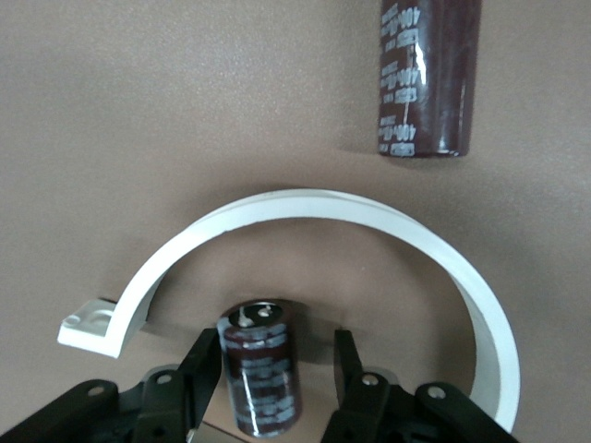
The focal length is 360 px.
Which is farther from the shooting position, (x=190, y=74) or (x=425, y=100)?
(x=190, y=74)

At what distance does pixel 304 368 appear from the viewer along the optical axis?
0.534 feet

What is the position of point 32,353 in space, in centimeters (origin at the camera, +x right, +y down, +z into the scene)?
(-12.6, 6.1, 16.8)

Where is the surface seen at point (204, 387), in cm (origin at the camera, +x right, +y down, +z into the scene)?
(-3.6, 6.1, 13.5)

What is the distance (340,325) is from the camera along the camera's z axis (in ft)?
0.514

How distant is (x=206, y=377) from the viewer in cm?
13.7

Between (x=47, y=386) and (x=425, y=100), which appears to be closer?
(x=425, y=100)

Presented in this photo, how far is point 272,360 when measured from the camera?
13.2cm

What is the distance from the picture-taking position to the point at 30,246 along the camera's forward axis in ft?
0.509

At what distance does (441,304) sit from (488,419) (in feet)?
0.197

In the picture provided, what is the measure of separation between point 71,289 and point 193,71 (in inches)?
4.31

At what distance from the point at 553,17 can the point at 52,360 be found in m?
0.252

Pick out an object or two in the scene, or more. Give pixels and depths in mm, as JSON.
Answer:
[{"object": "small electrolytic capacitor", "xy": [260, 367], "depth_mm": 131}, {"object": "white curved bracket", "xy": [314, 202], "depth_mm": 120}, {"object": "larger capacitor", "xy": [425, 79], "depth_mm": 107}]

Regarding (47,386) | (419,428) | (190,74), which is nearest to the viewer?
(419,428)

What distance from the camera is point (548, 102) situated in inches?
5.18

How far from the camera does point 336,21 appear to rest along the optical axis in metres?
0.129

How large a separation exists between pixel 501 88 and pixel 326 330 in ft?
0.390

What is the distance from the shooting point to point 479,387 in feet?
0.492
